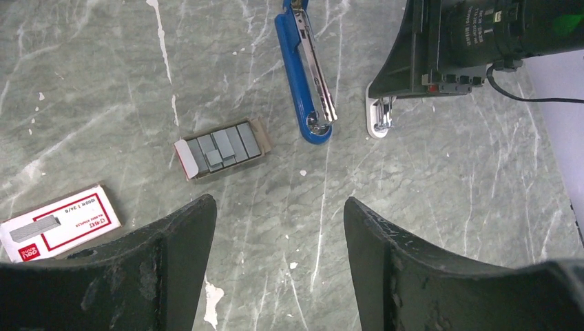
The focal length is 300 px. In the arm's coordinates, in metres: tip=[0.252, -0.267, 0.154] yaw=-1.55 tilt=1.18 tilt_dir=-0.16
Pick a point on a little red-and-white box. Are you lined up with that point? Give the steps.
Little red-and-white box: at (82, 216)
Spot straight below the gripper: (223, 221)
Offset right in the image ≈ -0.109 m
Offset up in the image ≈ -0.003 m
Image right, in the arm's axes = (cos(yaw), sin(yaw)) = (cos(-1.55), sin(-1.55)) = (0.021, -1.000)
Image up, in the arm's axes = (-sin(yaw), cos(yaw)) = (1.000, 0.021)
Move = offset right · image right + offset up · image up = -0.109 · (0.021, -1.000) + (-0.003) · (1.000, 0.021) = (-0.005, 0.109) m
Target = tip + move = (0.252, -0.267) + (-0.005, 0.109) = (0.247, -0.158) m
Distance to move = √((-0.005)² + 0.109²) = 0.109 m
Lined up (within 0.02 m)? 0.109 ≥ 0.02, so no
